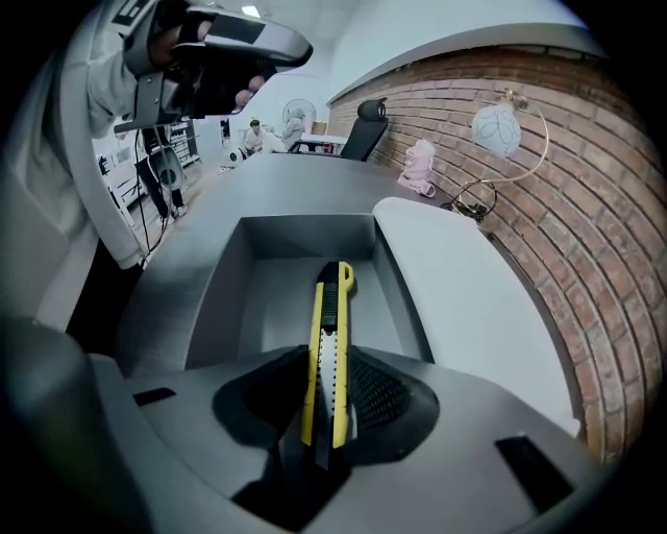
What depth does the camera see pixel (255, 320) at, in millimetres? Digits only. 125
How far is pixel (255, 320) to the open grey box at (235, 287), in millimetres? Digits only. 34
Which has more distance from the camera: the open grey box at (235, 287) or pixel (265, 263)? pixel (265, 263)
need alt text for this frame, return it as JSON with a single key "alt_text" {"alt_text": "Fisheye gripper view of a yellow and black utility knife held over an open grey box on a table, with a brick-patterned wall on the right and people in the background."}
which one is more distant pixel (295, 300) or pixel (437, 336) pixel (295, 300)
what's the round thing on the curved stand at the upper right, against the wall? It looks like a lamp with a pale round shade hanging from a curved arm.
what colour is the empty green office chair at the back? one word Black
